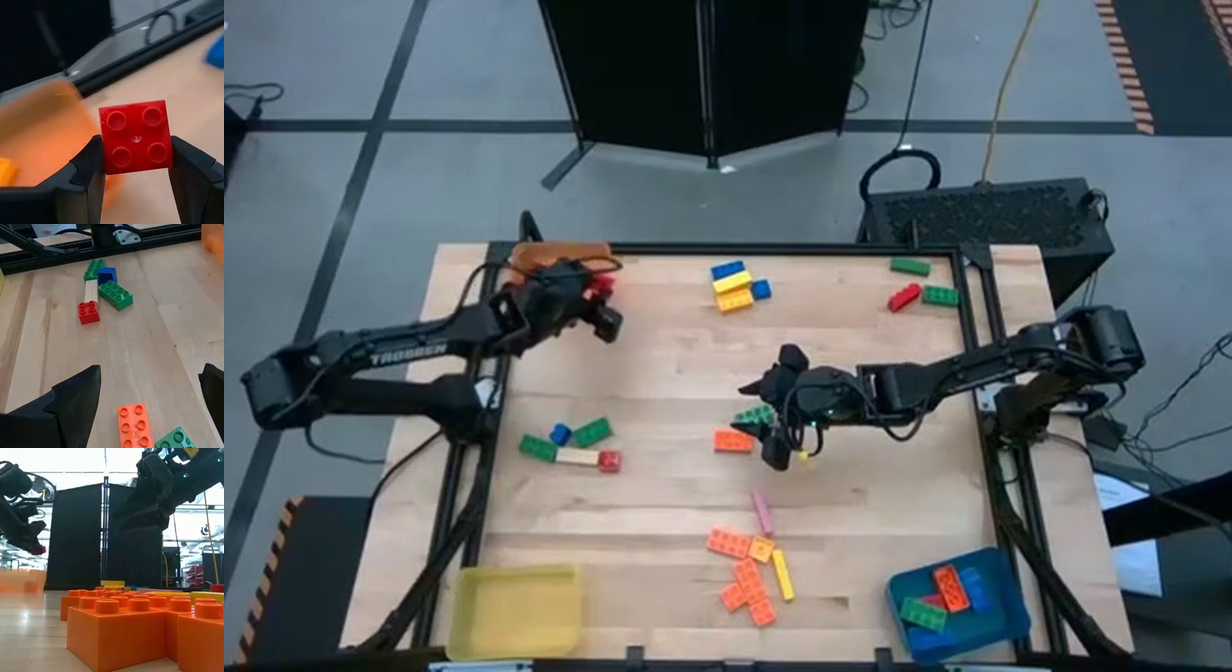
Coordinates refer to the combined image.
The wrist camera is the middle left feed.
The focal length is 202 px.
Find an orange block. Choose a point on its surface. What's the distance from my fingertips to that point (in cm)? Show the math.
Where the fingertips would meet: at (152, 371), depth ≈ 10.9 cm
Orange block: at (133, 424), depth ≈ 20.6 cm
Ahead = object depth - fingertip depth = 20.6 - 10.9 = 9.7 cm
Right of the fingertips ≈ -0.9 cm
Down from the fingertips ≈ 7.1 cm
Straight-line distance = sqrt(ahead^2 + right^2 + down^2) = sqrt(9.7^2 + (-0.9)^2 + 7.1^2) = 12.1 cm
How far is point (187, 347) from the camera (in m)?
0.29
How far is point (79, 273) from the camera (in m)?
0.45
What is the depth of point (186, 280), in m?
0.39
